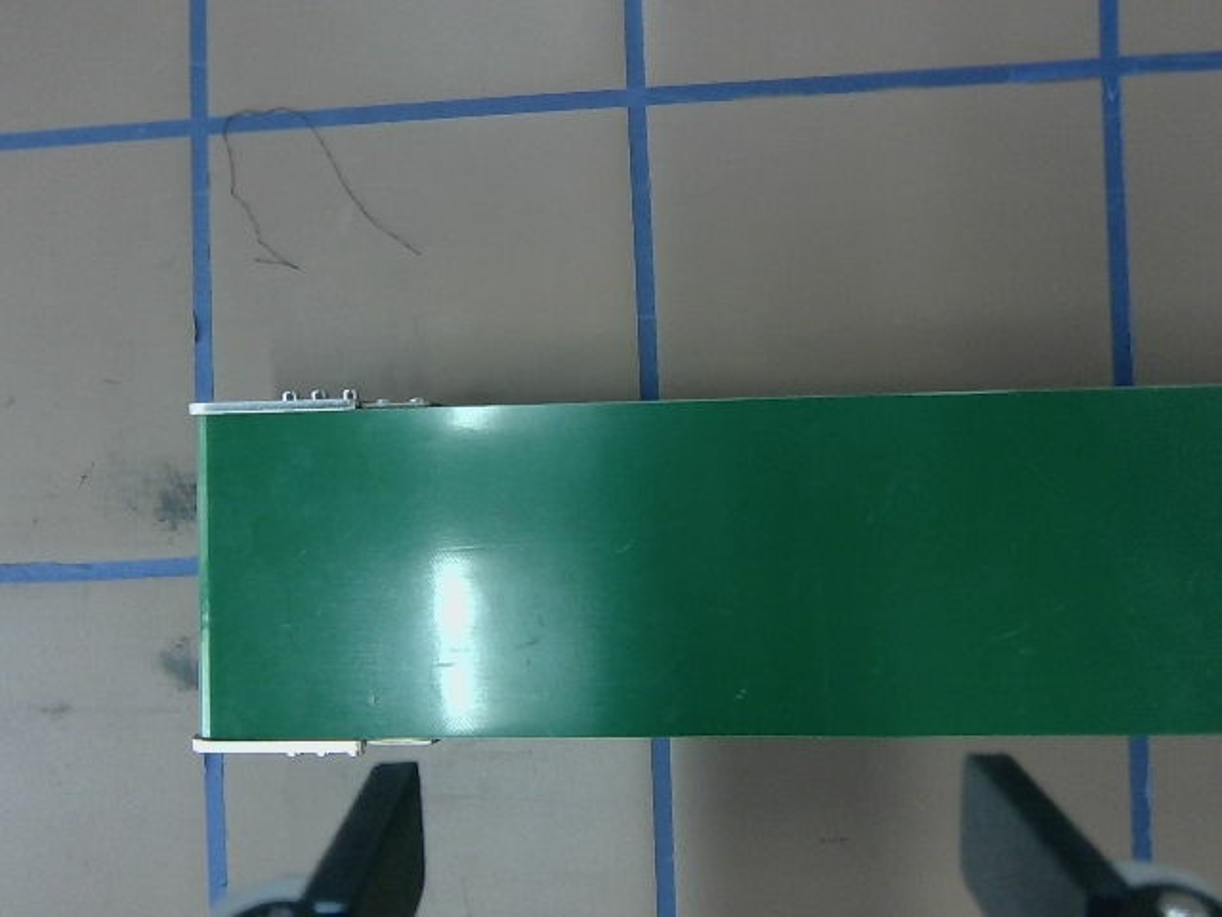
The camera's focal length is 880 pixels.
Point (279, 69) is 0 centimetres above the work surface.
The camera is 46 centimetres above the work surface.
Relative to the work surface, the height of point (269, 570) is 7 centimetres.
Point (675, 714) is 7 centimetres above the work surface.
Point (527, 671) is 7 centimetres above the work surface.
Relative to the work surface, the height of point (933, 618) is 6 centimetres.
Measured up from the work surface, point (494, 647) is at 7 centimetres.
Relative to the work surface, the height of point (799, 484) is 6 centimetres.
